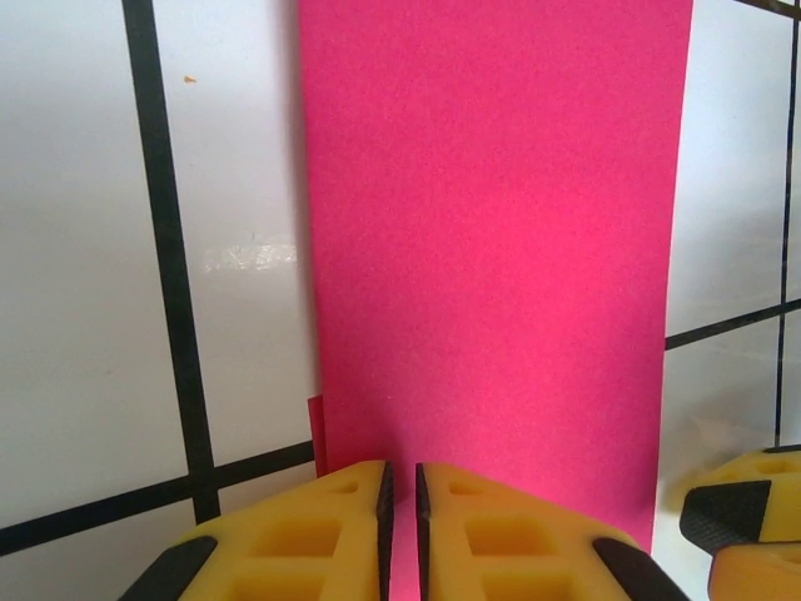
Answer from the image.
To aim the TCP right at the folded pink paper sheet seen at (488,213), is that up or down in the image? up
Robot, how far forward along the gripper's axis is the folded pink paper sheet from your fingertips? 33 mm
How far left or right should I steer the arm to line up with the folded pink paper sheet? right 18 mm
